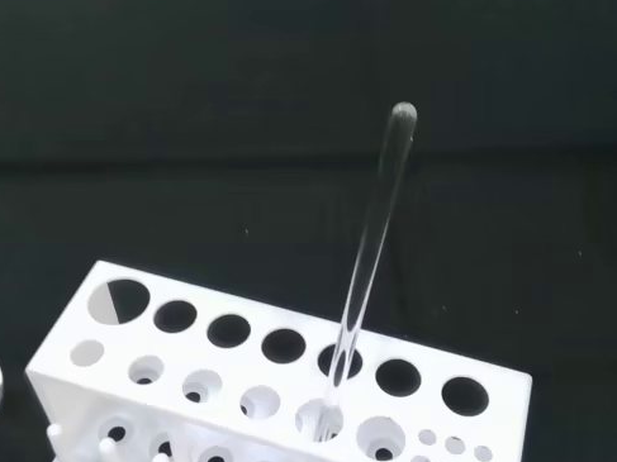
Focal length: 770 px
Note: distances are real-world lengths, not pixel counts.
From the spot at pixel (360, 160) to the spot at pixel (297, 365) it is 10.2 inches.
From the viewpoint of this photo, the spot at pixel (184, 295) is 15.4 inches away.
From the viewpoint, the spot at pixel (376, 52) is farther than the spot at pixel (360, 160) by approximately 3.7 inches.
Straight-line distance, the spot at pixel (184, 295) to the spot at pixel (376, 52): 14.6 inches.
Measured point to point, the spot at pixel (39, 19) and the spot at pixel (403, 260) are 16.4 inches apart.
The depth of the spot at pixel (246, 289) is 19.9 inches.
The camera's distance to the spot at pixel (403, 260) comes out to 20.6 inches.
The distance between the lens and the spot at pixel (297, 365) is 14.3 inches.
